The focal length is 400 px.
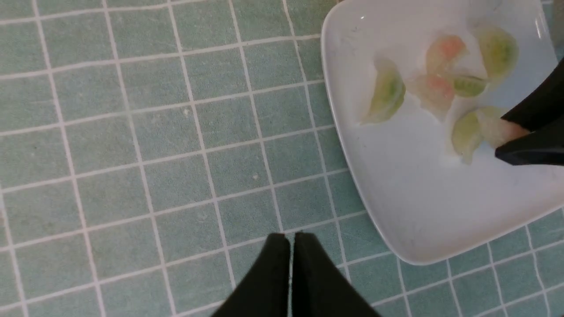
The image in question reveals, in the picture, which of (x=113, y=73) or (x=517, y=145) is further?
(x=113, y=73)

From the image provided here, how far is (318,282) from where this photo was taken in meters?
0.086

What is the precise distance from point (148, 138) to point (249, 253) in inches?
4.74

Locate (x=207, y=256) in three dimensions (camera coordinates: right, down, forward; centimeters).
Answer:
(-6.0, 7.3, 31.2)

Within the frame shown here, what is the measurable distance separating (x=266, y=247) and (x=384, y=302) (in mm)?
280

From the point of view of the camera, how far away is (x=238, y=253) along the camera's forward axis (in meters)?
0.318

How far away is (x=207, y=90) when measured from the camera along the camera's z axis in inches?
12.68

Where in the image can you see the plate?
(418,198)

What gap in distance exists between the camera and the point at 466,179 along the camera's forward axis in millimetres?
370

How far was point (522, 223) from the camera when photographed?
364 millimetres

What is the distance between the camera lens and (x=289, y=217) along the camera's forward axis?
0.331 m

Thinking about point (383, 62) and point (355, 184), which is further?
point (383, 62)

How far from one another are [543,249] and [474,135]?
14.2 cm

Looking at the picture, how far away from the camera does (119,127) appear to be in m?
0.302

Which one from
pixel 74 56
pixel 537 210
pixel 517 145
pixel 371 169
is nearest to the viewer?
pixel 517 145

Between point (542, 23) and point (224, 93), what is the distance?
1.046 feet

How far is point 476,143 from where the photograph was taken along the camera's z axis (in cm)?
36.7

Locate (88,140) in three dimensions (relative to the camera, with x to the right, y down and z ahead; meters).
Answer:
(-0.145, -0.017, 0.297)
